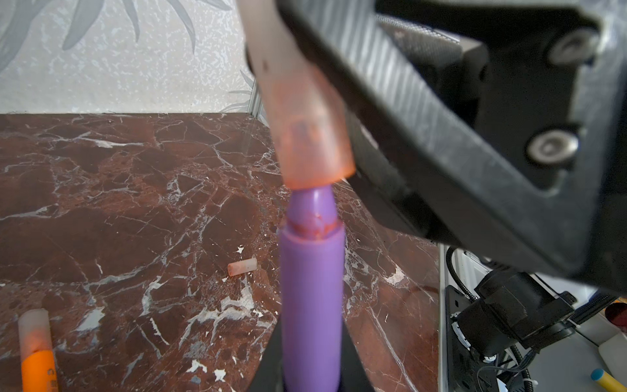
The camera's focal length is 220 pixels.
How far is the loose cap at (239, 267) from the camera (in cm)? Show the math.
True size: about 3.8 cm
Endpoints: (227, 270), (257, 263)
Apparent size = sqrt((257 - 227)^2 + (270 - 263)^2) = 31 px
Depth = focal length * true size / apparent size = 220 * 3.8 / 31 = 27.0 cm
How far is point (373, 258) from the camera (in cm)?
43.0
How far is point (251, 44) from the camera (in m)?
0.04
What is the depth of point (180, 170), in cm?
39.7
